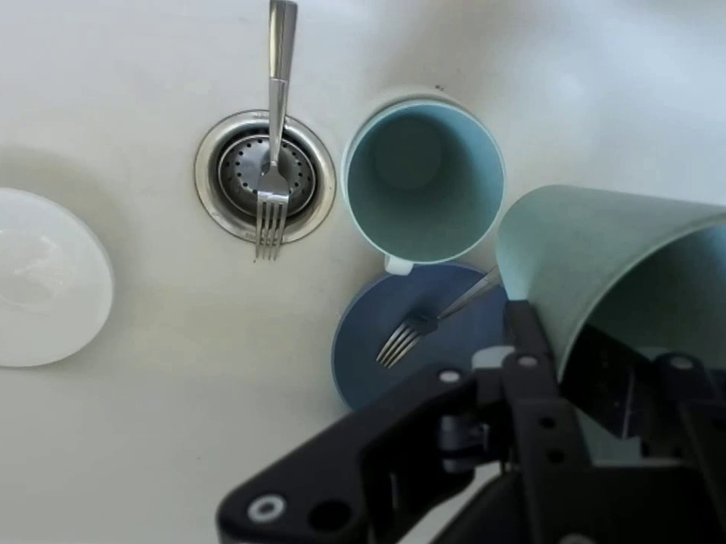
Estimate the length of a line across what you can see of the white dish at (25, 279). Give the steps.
Real size ≈ 13.7 cm
Opposite edges: (34, 194), (34, 366)
Apparent size = 366 − 194 = 172 px
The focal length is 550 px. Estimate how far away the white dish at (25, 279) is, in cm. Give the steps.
Distance = focal length × real size ÷ apparent size = 550 × 13.7 ÷ 172 = 43.8 cm
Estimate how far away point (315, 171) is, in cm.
47.1
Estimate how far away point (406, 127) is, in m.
0.414
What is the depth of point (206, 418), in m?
0.472
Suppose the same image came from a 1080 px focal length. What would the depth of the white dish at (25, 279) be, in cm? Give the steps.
Distance = focal length × real size ÷ apparent size = 1080 × 13.7 ÷ 172 = 86.0 cm
